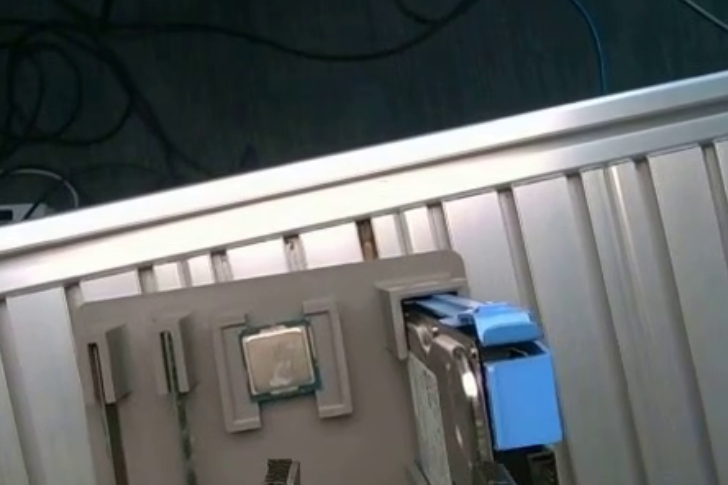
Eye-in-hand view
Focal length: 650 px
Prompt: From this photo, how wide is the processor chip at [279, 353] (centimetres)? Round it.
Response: Looks like 3 cm.

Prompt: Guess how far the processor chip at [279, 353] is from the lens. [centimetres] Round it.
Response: The depth is 33 cm.

